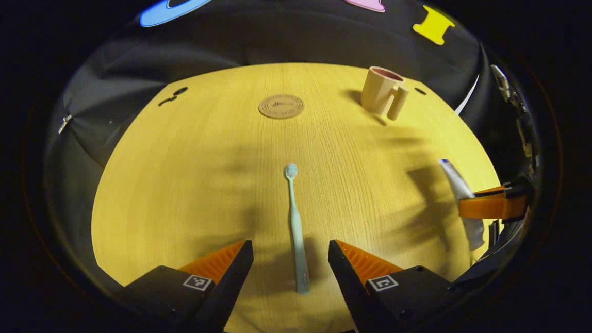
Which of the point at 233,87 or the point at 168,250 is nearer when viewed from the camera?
the point at 168,250

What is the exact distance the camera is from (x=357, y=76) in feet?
1.405

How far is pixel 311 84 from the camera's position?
366 millimetres

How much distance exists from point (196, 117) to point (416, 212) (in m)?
0.443

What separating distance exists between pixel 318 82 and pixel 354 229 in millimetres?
391

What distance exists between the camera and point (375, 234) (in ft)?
0.551

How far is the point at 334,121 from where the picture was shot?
0.283 metres

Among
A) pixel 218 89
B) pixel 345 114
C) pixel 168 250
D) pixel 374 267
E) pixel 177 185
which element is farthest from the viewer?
pixel 218 89

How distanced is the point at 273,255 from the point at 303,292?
0.059 m

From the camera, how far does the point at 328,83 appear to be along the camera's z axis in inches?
14.75

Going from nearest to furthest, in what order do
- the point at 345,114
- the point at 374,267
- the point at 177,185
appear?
the point at 374,267, the point at 177,185, the point at 345,114

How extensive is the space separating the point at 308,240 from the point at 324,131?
0.624 feet

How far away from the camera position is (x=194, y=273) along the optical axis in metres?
0.069

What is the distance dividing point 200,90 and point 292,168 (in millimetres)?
380

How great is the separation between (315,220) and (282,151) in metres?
0.119

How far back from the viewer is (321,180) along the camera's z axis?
0.212 meters

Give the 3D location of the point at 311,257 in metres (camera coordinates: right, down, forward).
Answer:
(0.018, 0.113, 0.154)

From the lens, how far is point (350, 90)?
358 millimetres

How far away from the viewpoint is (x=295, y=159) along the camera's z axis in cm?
23.2

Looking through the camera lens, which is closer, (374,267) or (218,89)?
(374,267)

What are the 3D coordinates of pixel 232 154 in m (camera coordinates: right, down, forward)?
(-0.095, -0.021, 0.234)

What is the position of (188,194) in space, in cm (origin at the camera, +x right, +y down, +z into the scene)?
(-15.0, 4.3, 19.2)

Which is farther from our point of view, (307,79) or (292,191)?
(307,79)
